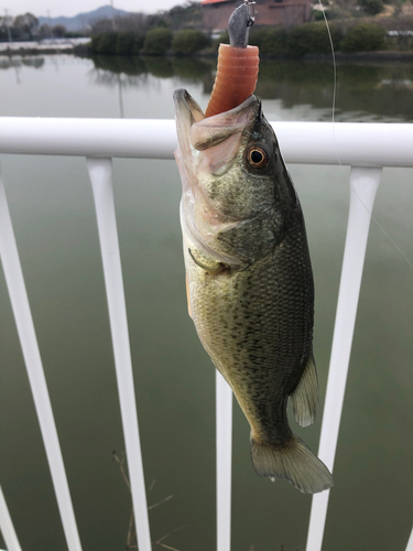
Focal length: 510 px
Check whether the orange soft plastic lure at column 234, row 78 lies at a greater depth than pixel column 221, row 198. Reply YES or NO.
NO.

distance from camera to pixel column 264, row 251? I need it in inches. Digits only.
16.1

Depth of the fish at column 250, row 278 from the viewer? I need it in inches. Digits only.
16.2

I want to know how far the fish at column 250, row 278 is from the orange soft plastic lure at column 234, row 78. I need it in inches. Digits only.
6.2

